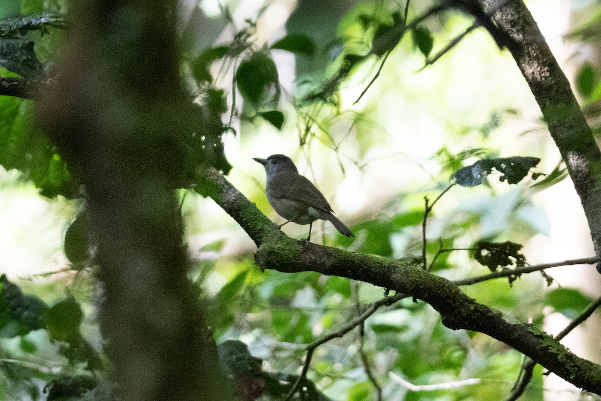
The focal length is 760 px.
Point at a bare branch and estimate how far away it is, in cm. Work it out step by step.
Position in the image: (433, 386)
Edges: (388, 375), (481, 382)
Span in pixels = sqrt((481 - 388)^2 + (382 - 375)^2) = 93 px
Real span ≈ 15.8 cm
Depth = focal length * real span / span in pixels = 760 * 15.8 / 93 = 129.1 cm
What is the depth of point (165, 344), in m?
0.528
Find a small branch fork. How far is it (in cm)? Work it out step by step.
Position in the image: (424, 222)
Edges: (421, 268), (449, 184)
Span in pixels = sqrt((449 - 421)^2 + (268 - 184)^2) = 89 px
Real span ≈ 12.2 cm
Depth = focal length * real span / span in pixels = 760 * 12.2 / 89 = 104.2 cm
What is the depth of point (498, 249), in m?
1.098
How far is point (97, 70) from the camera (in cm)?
53.3
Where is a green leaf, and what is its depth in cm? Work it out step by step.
Position in the image: (498, 165)
Edges: (451, 177), (540, 160)
Span in pixels = sqrt((540 - 451)^2 + (177 - 160)^2) = 91 px
Real span ≈ 12.4 cm
Depth = focal length * real span / span in pixels = 760 * 12.4 / 91 = 103.6 cm
